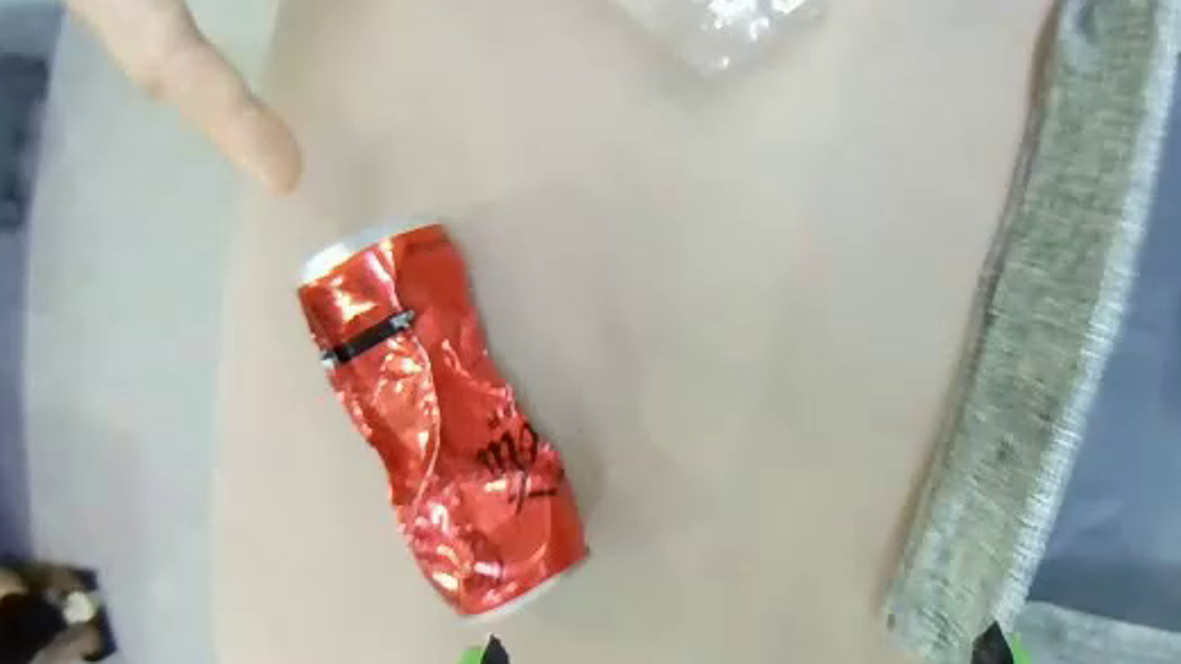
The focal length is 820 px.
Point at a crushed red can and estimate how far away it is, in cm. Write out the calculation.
Pixel: (483, 499)
Opposite edges: (375, 449), (509, 383)
Apparent span = √((509 - 375)² + (449 - 383)²) = 149 px
Actual span ≈ 4.9 cm
Depth = focal length · actual span / apparent span = 820 · 4.9 / 149 = 27.0 cm
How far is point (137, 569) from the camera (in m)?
1.404
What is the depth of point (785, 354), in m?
0.276
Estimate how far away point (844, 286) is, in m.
0.268
